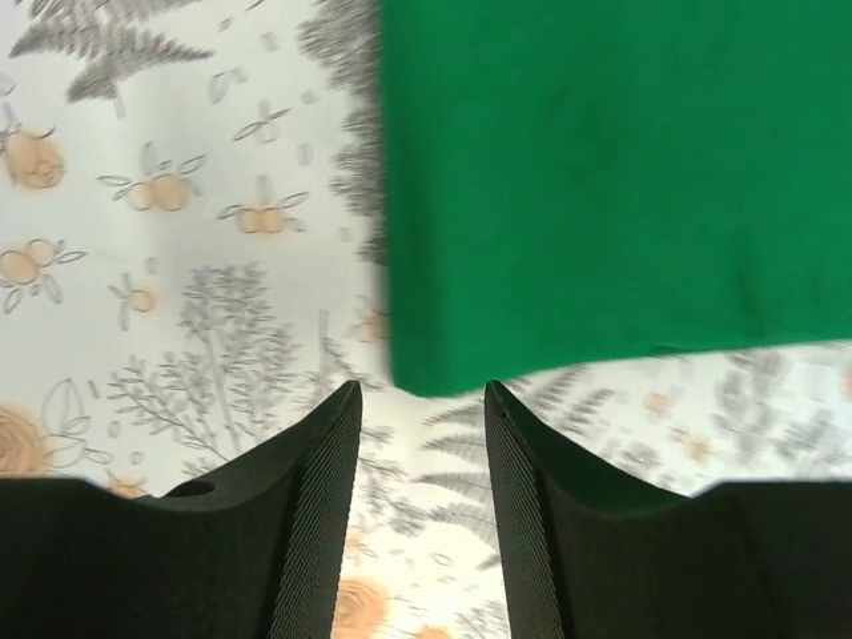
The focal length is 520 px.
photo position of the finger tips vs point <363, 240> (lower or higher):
lower
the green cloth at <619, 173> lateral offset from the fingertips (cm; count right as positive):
7.9
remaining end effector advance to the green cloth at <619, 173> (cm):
10.2
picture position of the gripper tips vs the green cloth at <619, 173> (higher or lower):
lower
